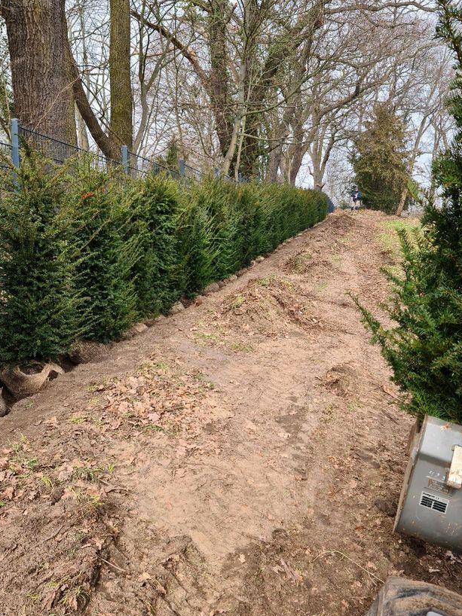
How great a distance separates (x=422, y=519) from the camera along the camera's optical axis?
2.20m

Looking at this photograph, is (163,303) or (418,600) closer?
(418,600)

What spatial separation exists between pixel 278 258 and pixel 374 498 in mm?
11704

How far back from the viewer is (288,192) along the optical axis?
18.6 meters

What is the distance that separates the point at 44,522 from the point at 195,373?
2.66 metres

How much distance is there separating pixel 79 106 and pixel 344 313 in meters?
9.86

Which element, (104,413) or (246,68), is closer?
(104,413)

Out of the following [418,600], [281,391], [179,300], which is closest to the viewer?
[418,600]

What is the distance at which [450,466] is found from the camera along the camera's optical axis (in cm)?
204

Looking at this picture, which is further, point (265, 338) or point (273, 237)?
point (273, 237)

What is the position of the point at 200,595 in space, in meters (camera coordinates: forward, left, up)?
(2.59, 0.16, -1.50)

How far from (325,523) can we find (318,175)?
36695 mm

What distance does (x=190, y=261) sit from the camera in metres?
8.54

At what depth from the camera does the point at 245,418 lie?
14.8 feet

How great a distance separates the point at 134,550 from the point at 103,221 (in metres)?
3.77

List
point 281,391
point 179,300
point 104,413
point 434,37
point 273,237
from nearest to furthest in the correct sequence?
1. point 434,37
2. point 104,413
3. point 281,391
4. point 179,300
5. point 273,237

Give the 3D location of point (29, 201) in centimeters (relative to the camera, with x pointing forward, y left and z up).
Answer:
(455, 191, 101)

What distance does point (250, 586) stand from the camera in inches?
106

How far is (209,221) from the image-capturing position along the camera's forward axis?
919cm

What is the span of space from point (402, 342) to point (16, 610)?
2355 mm

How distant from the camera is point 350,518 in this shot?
3.30 m

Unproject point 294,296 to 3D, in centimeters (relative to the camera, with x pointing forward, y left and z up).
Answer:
(870, -115, 22)

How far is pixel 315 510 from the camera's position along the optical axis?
3373mm
